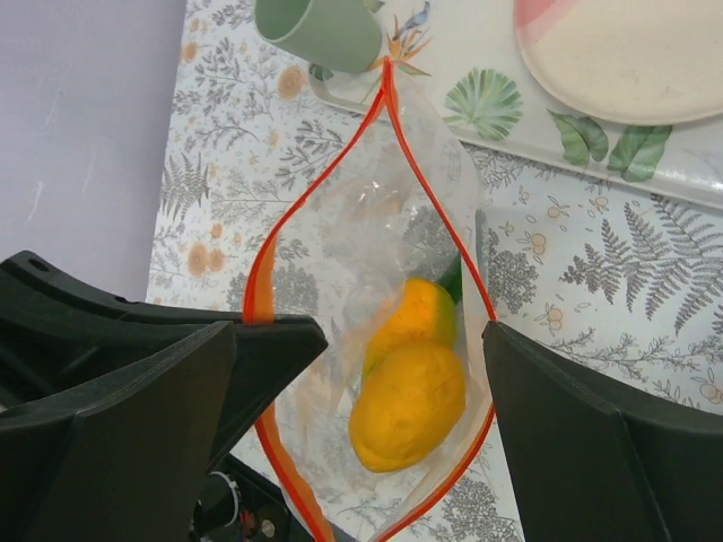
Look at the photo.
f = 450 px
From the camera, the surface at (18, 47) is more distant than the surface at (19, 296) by 397 mm.
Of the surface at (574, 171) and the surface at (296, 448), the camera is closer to the surface at (574, 171).
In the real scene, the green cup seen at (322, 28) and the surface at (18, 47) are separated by 424 mm, point to point.
